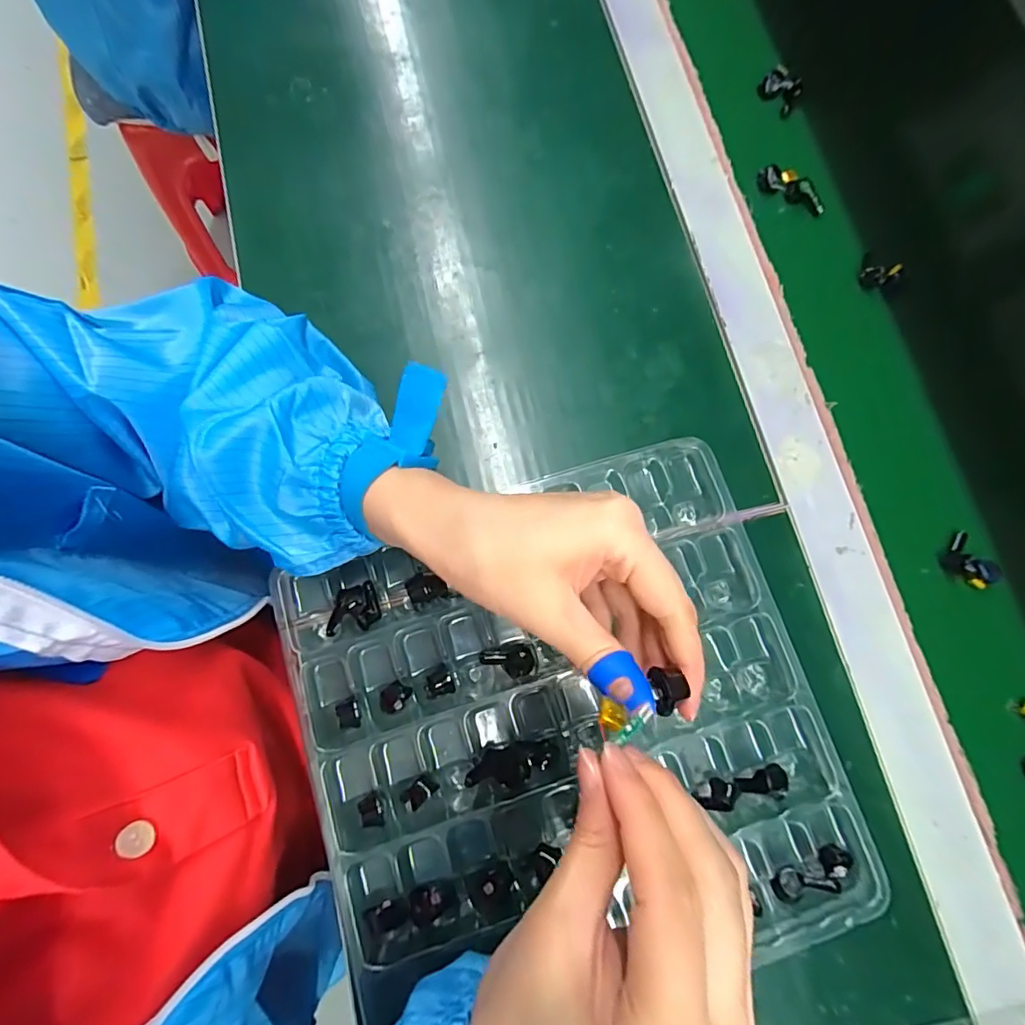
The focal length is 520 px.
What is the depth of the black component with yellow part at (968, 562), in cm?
31.6
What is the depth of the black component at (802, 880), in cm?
25.7
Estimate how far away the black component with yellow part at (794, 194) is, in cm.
37.0
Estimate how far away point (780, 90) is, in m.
0.380
